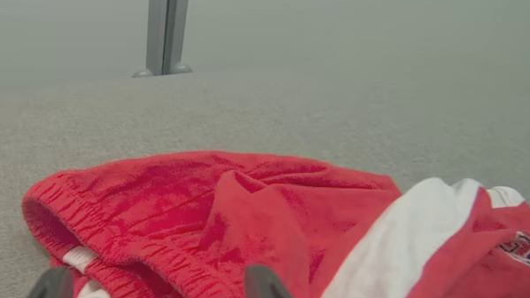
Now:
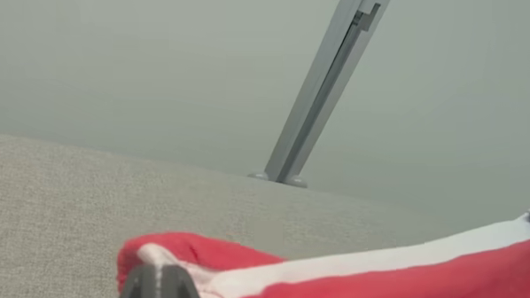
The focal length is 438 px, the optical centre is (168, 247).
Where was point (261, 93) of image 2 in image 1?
out of view
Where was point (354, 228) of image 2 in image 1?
[186, 100]
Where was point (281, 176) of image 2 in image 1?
[164, 68]
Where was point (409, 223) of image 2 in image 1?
[244, 81]
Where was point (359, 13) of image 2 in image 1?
out of view
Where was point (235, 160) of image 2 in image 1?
[115, 65]
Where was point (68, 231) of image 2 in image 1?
out of view
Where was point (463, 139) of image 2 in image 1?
out of view
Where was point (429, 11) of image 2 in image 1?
out of view
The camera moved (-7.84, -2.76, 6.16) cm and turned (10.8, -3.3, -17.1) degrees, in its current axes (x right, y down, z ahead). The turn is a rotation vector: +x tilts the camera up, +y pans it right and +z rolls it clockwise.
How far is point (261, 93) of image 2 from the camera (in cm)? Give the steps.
Same point in image 1: out of view, so can't triangulate
Depth by eye ≈ 61.8 cm
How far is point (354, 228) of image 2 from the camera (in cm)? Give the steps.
Same point in image 1: (186, 100)
Lens distortion: small
With the camera's turn undone = (186, 100) rotated by (-10.8, 3.3, 17.1) degrees = (239, 200)
Parallax in x = 239 − 354 = -115 px
Pixels from centre = 239 − 168 = 71 px
Depth = (focal length × move right − pixels from centre × move ahead) ÷ parallax = (438 × (-7.84) − 71 × 6.16) ÷ (-115) = (-3433.92 − 437.36) ÷ (-115) = -3871.28 ÷ (-115) = 33.7 cm
